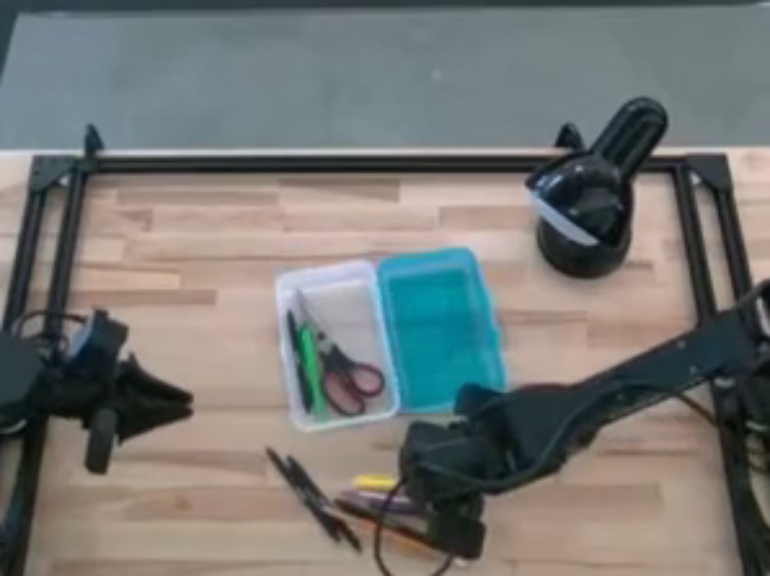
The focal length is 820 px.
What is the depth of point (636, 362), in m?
0.700
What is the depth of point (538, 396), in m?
0.740
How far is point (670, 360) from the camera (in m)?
0.684
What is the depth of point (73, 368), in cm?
77.8
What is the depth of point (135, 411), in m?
0.815
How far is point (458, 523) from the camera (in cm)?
86.5
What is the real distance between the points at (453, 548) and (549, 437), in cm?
20.3
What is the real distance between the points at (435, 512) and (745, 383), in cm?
36.9
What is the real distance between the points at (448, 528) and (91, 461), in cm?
36.7
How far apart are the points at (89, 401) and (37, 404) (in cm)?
4.7
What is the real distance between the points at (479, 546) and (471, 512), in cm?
3.7
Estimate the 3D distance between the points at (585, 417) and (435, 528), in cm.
23.3
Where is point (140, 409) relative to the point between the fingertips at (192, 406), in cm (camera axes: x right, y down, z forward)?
-4.4, -0.3, -3.6
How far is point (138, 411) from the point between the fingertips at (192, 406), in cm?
5.9
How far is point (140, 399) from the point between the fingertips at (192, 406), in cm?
6.1
